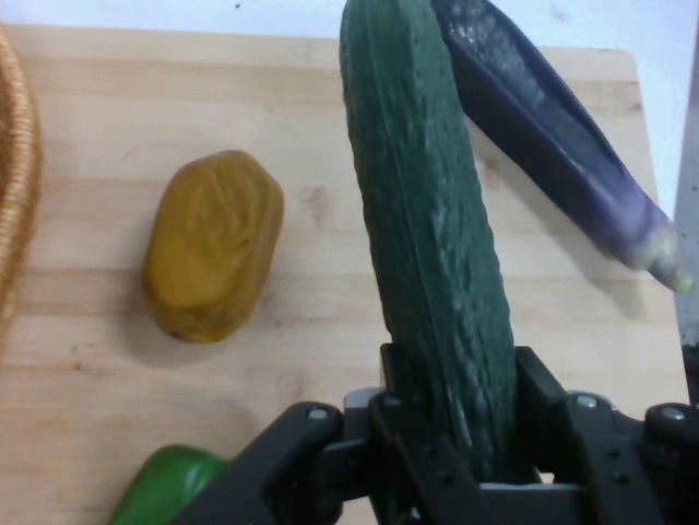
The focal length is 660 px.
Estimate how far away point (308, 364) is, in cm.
31.8
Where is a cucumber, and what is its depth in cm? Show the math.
Pixel: (430, 235)
Edges: (371, 251), (489, 229)
Size in the image = √((489 − 371)² + (251 − 229)²) = 120 px
Actual size ≈ 2.9 cm
Depth = focal length × actual size ÷ size in the image = 660 × 2.9 ÷ 120 = 15.9 cm
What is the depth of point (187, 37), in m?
0.363
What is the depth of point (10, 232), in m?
0.248
